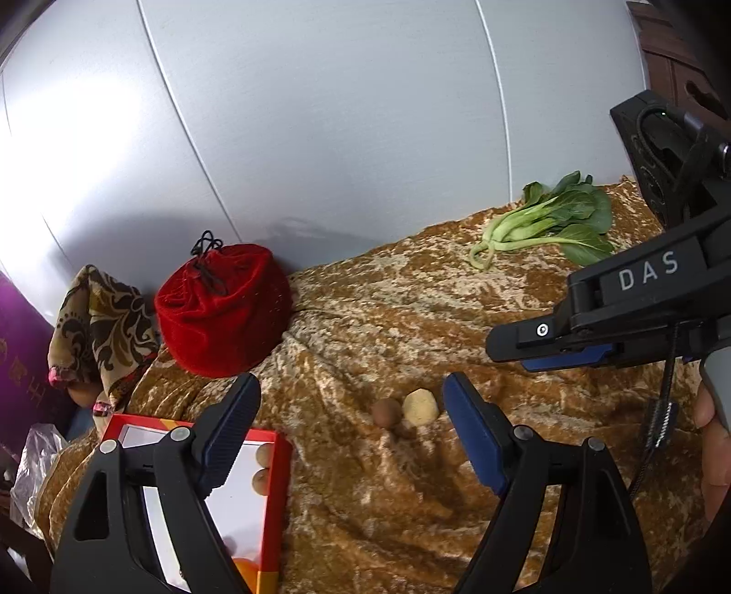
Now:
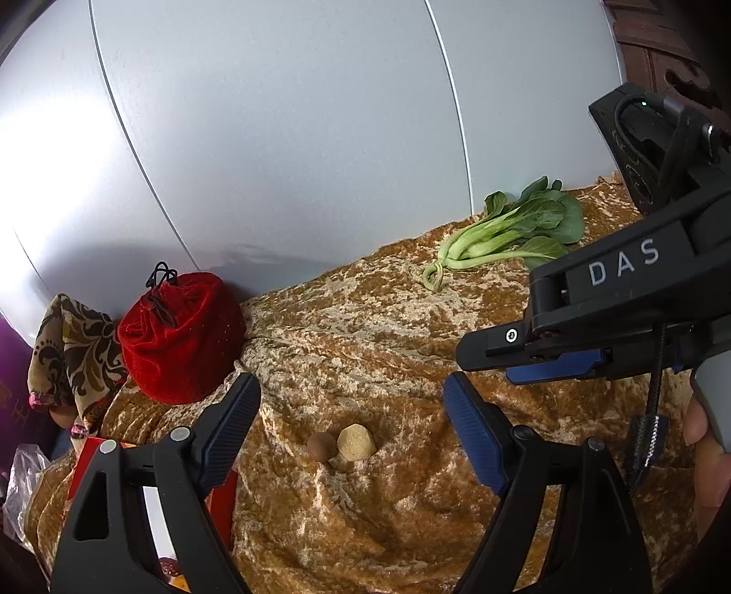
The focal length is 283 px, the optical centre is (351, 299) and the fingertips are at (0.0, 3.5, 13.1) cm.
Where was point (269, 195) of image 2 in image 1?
[323, 170]
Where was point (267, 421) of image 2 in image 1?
[327, 390]
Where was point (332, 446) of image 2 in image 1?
[398, 412]
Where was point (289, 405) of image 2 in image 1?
[348, 374]
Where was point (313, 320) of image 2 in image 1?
[365, 293]
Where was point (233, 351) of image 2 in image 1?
[283, 322]
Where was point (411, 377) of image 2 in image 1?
[468, 346]
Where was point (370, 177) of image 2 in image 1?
[421, 160]
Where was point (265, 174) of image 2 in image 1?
[321, 150]
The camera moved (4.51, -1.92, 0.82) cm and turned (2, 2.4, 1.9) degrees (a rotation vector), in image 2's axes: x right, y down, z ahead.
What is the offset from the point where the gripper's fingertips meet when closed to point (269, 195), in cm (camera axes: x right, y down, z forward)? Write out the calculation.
In image 1: (323, 170)
Lens distortion: too large to triangulate
Depth by eye ~ 31.2 cm
Right of the camera ~ -9.9 cm
Down from the camera ~ -12.5 cm
Offset = (right, down, depth) - fingertips = (-9.9, -12.5, 31.2) - (0.0, 3.5, 13.1) = (-9.9, -16.0, 18.1) cm
Is that point where the fingertips would close? no
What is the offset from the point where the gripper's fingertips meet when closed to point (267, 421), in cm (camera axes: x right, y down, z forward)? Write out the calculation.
In image 1: (327, 390)
Lens distortion: too large to triangulate
Depth by eye ~ 22.4 cm
Right of the camera ~ -7.4 cm
Down from the camera ~ 10.7 cm
Offset = (right, down, depth) - fingertips = (-7.4, 10.7, 22.4) - (0.0, 3.5, 13.1) = (-7.4, 7.2, 9.3) cm
Is that point where the fingertips would close? no
